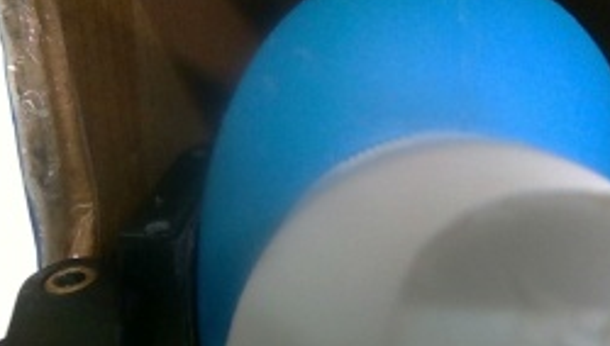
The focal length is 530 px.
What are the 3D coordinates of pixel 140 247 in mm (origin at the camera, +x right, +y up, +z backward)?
(-26, -12, -86)

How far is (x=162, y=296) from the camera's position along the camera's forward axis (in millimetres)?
88

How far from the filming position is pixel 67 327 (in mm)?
74

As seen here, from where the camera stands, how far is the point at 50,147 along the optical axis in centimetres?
8.4

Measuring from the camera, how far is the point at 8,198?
0.254m

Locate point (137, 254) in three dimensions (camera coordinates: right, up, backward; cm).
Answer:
(-2.7, -1.3, -8.7)

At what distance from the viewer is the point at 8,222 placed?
0.257 meters

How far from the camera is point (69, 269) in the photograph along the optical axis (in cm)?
8.6

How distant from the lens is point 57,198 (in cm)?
8.7

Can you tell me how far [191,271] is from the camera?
9.1 centimetres

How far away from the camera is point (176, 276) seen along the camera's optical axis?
0.286 feet
